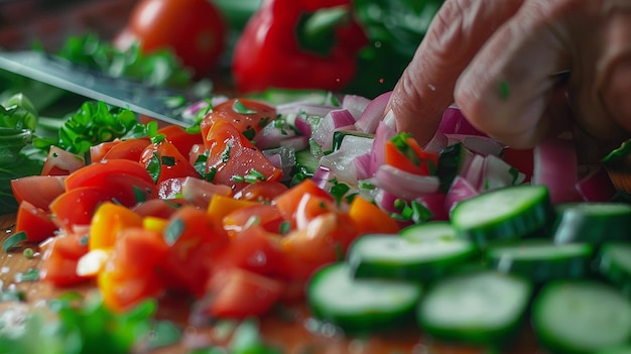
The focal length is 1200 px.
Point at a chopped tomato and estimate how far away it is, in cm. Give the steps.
Position in the image: (192, 249)
Opposite edges: (182, 288), (200, 210)
Size in pixels = √((200 - 182)² + (288 - 210)²) = 80 px
Physical size ≈ 2.4 cm
Depth = focal length · physical size / size in pixels = 1200 · 2.4 / 80 = 36.0 cm
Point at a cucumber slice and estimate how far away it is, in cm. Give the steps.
Position in the image: (410, 253)
Opposite edges: (348, 260), (475, 246)
Size in pixels = √((475 - 348)² + (260 - 246)²) = 128 px
Physical size ≈ 3.7 cm
Depth = focal length · physical size / size in pixels = 1200 · 3.7 / 128 = 34.7 cm
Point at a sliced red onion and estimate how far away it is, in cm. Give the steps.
Position in the image: (556, 169)
Opposite edges: (547, 139), (565, 202)
Size in pixels = √((565 - 547)² + (202 - 139)²) = 66 px
Physical size ≈ 2.2 cm
Depth = focal length · physical size / size in pixels = 1200 · 2.2 / 66 = 40.0 cm
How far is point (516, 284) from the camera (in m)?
0.339
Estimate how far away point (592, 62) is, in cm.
38.4
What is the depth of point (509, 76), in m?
0.373
